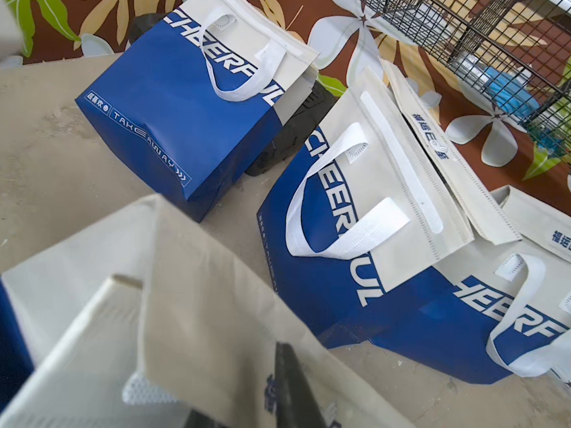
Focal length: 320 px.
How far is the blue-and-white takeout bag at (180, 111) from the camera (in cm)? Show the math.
True size: about 27.7 cm
Opposite edges: (130, 168), (265, 17)
Size in pixels = sqrt((265 - 130)^2 + (168 - 17)^2) = 203 px
Distance from the camera = focal length * true size / size in pixels = 320 * 27.7 / 203 = 43.7 cm
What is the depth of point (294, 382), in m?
0.08
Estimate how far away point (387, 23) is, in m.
0.58
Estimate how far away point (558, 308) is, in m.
0.34
